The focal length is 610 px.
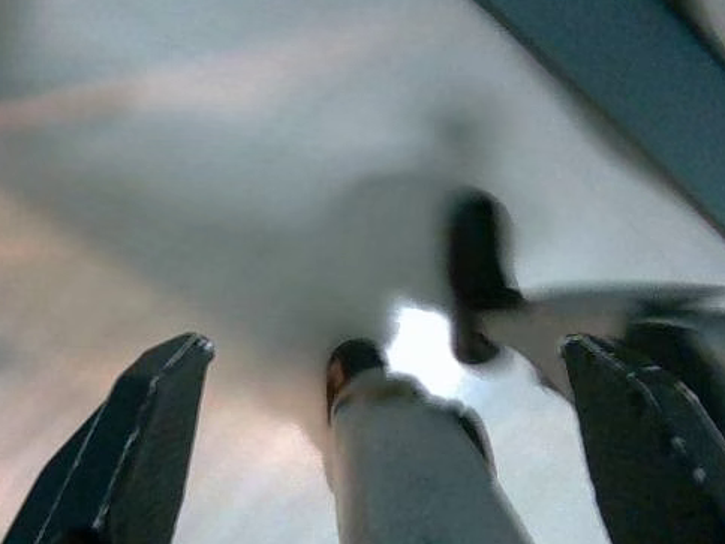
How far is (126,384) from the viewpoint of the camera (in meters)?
0.087

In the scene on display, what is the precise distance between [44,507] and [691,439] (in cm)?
7.9

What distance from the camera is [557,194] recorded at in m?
0.685

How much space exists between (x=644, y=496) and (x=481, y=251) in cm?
57.4

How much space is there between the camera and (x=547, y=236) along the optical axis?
2.245ft

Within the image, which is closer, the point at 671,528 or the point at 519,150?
the point at 671,528

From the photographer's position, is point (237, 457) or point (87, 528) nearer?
point (87, 528)

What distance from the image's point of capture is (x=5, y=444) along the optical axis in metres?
0.587

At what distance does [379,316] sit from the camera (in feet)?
2.143

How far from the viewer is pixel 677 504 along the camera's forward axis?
0.078m

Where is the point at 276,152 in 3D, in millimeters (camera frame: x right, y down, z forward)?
(-90, -124, 630)

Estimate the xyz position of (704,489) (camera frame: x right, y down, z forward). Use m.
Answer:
(0.040, 0.026, 0.074)

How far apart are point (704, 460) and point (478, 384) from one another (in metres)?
0.616

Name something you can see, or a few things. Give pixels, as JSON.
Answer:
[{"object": "pale floor", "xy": [159, 203]}]

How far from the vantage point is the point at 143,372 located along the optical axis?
0.090 m

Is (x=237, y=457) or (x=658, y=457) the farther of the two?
(x=237, y=457)

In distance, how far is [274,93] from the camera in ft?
2.063
